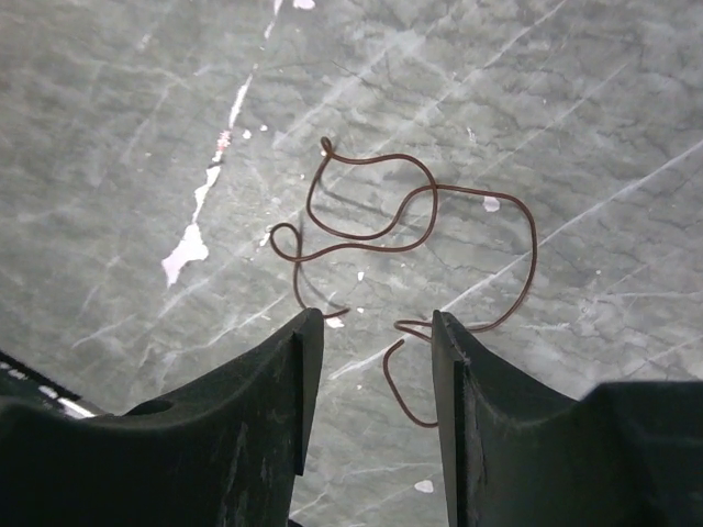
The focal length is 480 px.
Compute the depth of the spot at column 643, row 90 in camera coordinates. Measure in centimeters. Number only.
17.0
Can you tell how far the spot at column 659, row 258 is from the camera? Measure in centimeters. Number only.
18.8
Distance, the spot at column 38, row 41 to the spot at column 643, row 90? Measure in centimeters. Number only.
26.0
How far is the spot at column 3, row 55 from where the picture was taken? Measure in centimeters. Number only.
23.4
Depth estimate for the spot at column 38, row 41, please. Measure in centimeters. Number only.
22.7
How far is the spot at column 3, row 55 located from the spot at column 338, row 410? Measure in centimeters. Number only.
23.3
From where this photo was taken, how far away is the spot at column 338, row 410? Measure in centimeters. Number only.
25.4
